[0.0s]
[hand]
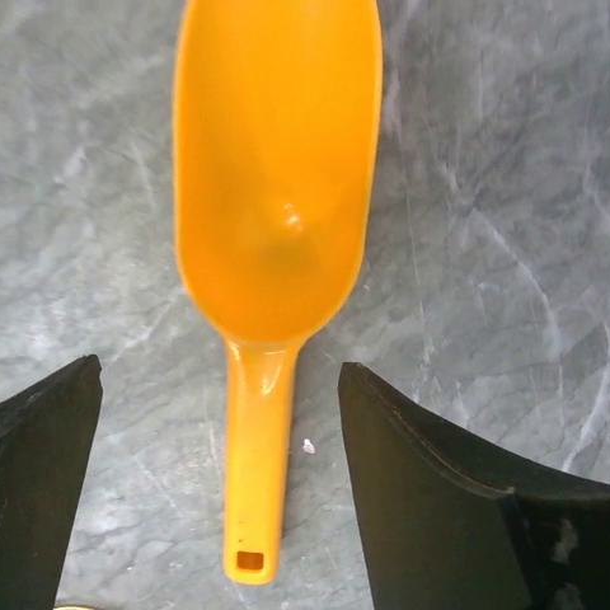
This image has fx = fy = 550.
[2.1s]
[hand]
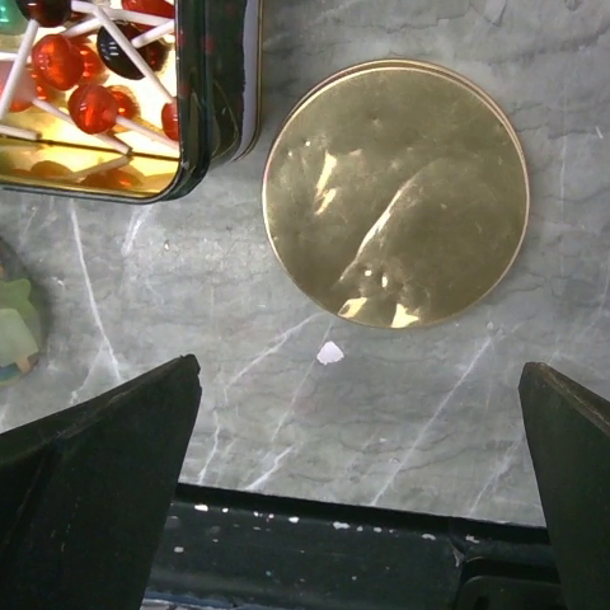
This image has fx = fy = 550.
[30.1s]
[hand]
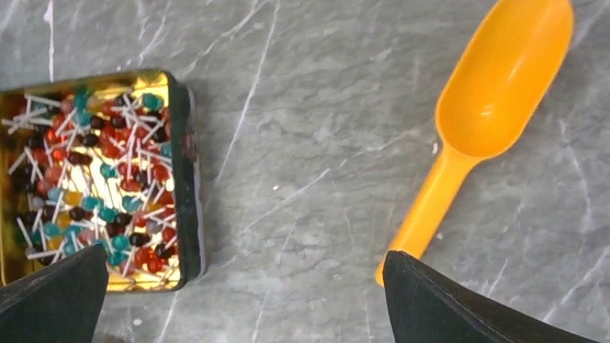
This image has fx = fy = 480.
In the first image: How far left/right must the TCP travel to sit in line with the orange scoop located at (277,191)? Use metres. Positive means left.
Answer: -0.017
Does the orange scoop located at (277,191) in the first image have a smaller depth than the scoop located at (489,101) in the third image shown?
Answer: Yes
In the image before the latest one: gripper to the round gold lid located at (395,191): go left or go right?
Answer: right
